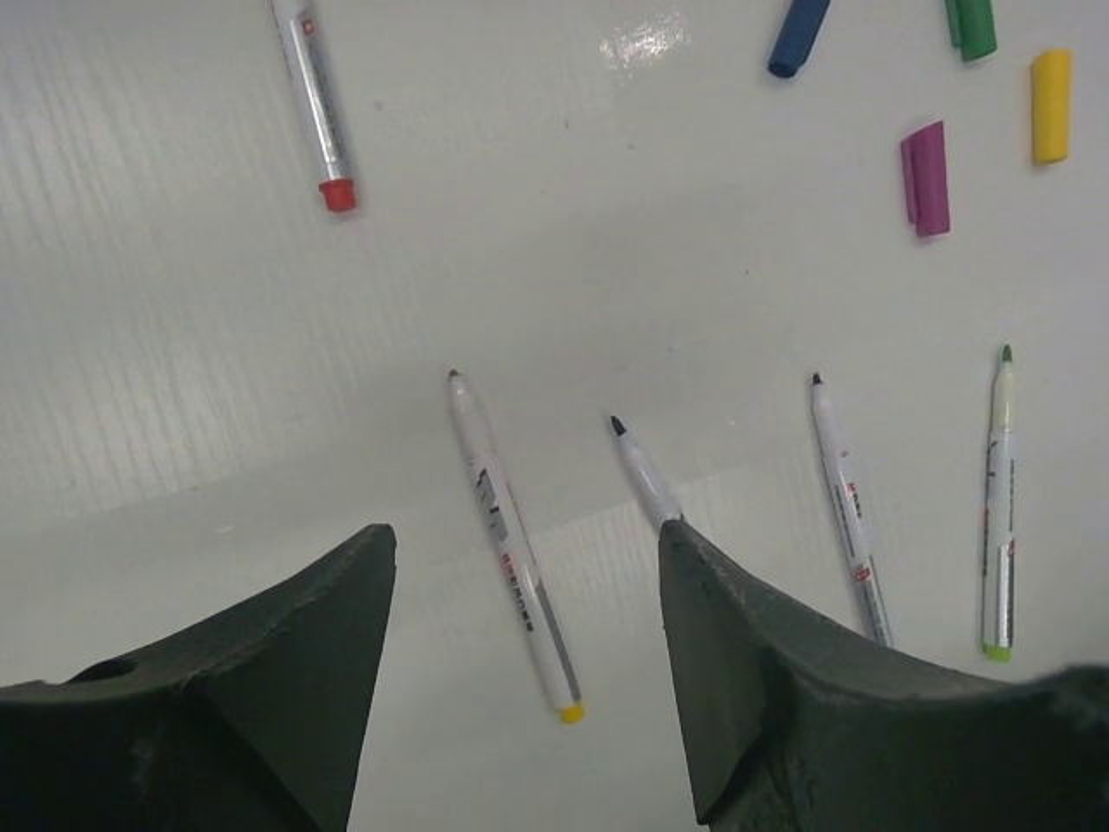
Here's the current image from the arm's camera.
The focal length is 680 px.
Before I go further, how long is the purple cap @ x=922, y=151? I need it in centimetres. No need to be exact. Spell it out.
four centimetres
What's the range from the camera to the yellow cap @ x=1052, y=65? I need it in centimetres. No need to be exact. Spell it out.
twenty-six centimetres
